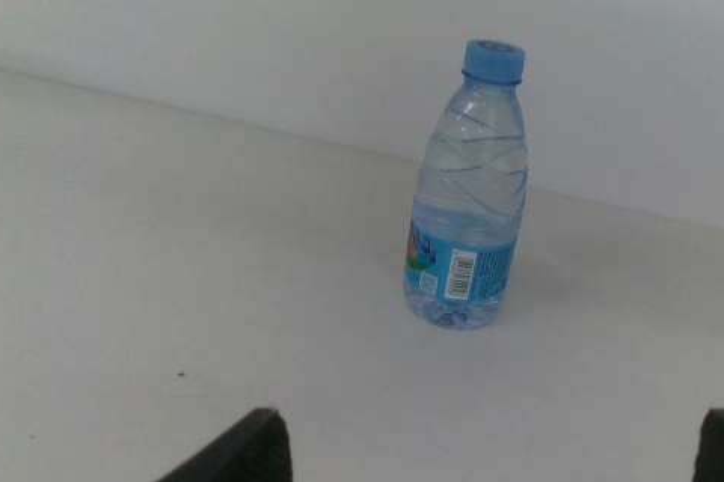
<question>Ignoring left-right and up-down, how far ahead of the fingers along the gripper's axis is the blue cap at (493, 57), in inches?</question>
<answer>10.5</answer>
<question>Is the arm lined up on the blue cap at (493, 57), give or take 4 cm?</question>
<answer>no</answer>
